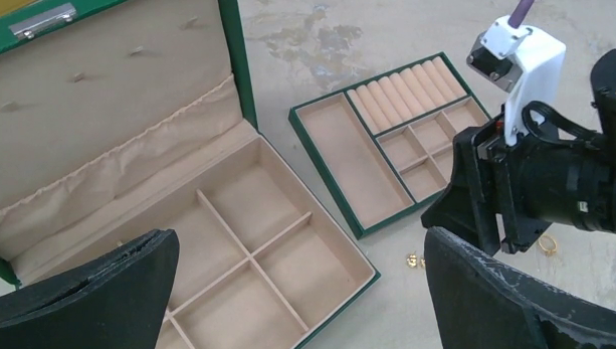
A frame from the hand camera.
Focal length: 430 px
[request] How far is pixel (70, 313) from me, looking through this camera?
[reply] 8.6 centimeters
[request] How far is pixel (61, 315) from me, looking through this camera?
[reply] 8.3 centimeters
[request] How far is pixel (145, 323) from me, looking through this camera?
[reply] 12.1 centimeters
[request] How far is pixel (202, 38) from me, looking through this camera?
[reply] 31.6 centimeters
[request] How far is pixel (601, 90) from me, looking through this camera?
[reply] 20.1 centimeters
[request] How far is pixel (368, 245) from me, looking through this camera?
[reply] 43.9 centimeters
